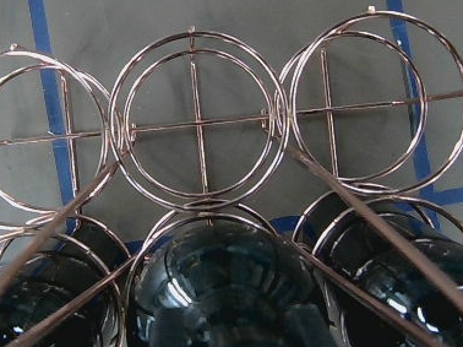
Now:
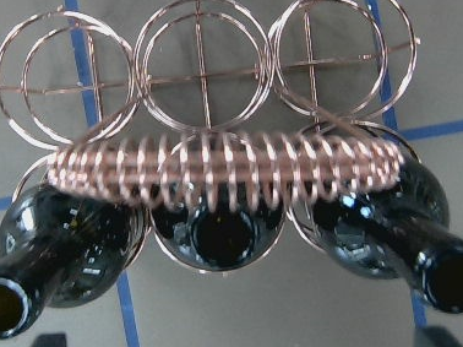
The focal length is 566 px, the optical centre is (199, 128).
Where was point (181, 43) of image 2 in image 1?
[173, 83]
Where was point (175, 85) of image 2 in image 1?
[165, 134]
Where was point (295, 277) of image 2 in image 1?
out of view
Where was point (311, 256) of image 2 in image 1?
out of view
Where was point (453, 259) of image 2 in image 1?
out of view
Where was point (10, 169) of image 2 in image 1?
out of view
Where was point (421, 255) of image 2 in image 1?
out of view
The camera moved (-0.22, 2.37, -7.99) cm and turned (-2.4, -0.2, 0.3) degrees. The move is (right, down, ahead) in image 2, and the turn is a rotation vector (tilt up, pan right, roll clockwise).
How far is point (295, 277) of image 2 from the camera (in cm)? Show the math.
Match in image 1: out of view, so can't triangulate
Depth by eye ~ 46.8 cm
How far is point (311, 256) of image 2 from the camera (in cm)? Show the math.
Match in image 1: out of view, so can't triangulate
Depth by eye ~ 46.6 cm
